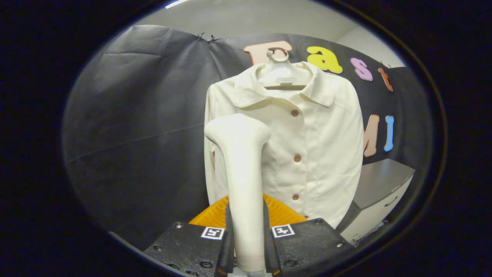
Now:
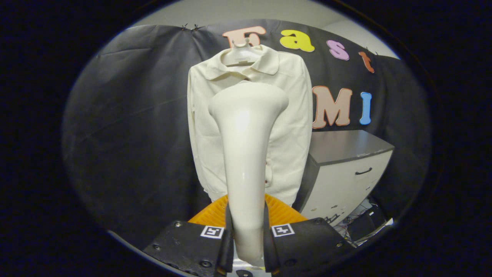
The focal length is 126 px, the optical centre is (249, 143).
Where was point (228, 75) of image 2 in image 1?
[267, 103]
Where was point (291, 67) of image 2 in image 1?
[346, 97]
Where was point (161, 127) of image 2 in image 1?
[169, 162]
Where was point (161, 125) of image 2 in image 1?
[169, 160]
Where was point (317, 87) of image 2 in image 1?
hidden
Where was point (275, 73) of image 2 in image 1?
[330, 105]
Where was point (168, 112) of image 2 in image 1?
[179, 143]
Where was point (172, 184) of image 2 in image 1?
hidden
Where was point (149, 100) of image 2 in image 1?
[153, 126]
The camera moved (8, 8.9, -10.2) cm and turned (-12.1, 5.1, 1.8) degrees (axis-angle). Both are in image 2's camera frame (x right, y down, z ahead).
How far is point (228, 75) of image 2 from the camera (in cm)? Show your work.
In image 1: (267, 103)
Lens distortion: too large to triangulate
Estimated depth ≈ 32.9 cm
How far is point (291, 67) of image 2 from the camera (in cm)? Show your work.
In image 1: (346, 97)
Lens distortion: too large to triangulate
Estimated depth ≈ 30.8 cm
